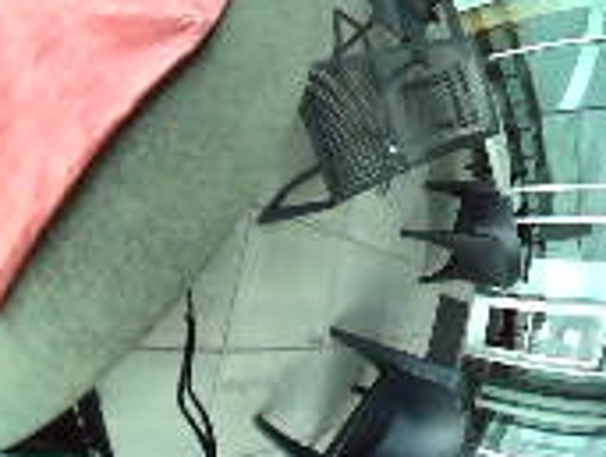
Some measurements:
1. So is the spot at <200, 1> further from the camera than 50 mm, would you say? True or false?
true
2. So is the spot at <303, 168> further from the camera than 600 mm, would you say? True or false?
true
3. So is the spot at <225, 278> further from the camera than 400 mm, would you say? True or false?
true
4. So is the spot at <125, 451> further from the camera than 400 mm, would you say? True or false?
true
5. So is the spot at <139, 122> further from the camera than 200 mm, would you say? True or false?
false
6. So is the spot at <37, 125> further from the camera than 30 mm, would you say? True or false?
true
